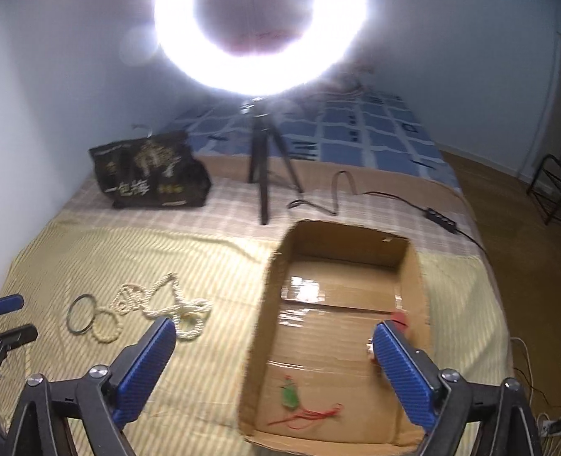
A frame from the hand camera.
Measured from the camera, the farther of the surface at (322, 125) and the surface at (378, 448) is the surface at (322, 125).
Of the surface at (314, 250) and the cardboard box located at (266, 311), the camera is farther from the surface at (314, 250).
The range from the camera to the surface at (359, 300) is 0.311 meters.
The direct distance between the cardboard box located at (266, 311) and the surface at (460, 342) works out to 0.266 meters.
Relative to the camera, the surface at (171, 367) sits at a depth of 0.251 meters.
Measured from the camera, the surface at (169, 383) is 0.236 meters away.
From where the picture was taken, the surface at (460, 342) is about 0.255 meters away.
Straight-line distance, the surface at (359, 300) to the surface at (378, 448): 0.189 meters.
